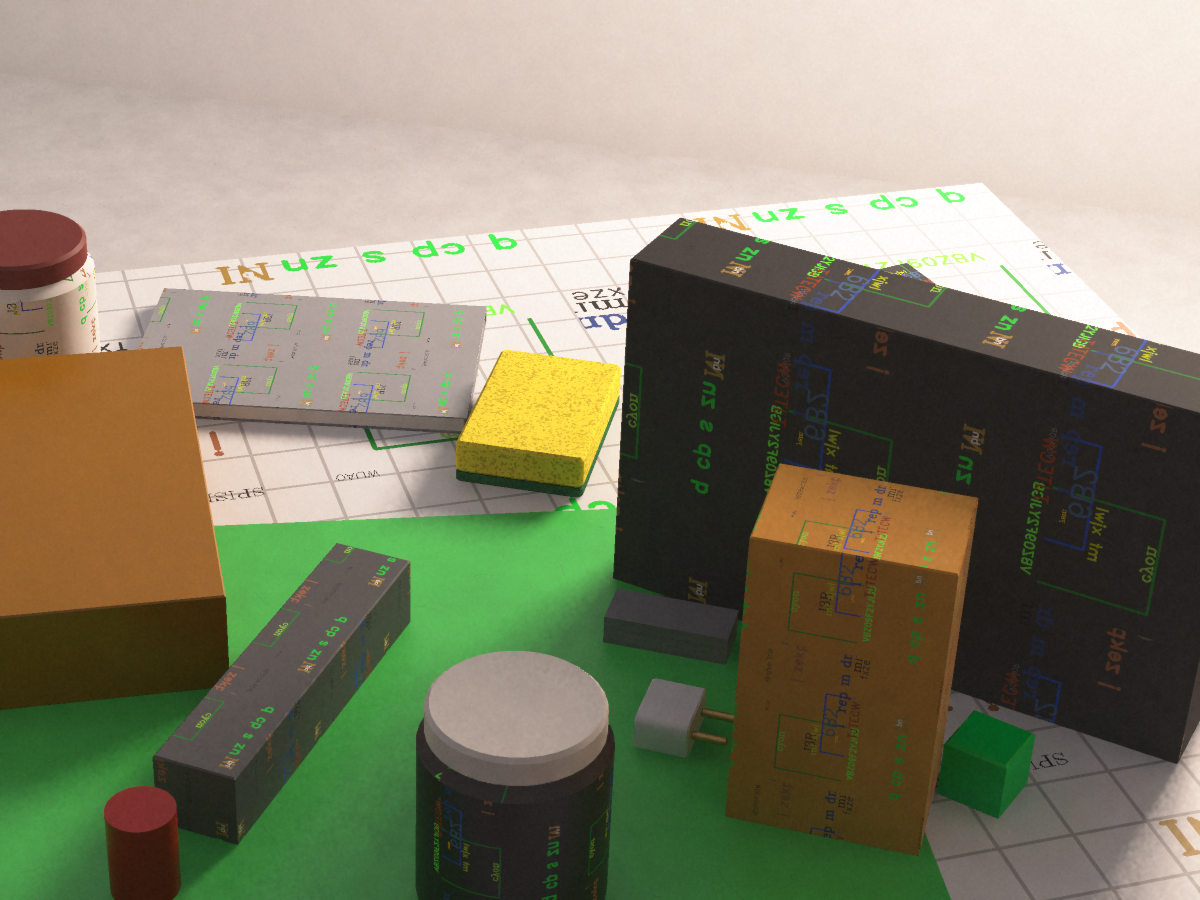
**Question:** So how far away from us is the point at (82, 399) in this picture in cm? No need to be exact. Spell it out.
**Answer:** One hundred thirty-two centimetres

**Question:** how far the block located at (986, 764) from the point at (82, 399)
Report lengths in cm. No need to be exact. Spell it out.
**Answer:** Fifty-three centimetres

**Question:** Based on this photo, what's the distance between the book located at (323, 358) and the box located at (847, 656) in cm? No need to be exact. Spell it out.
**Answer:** Fifty centimetres

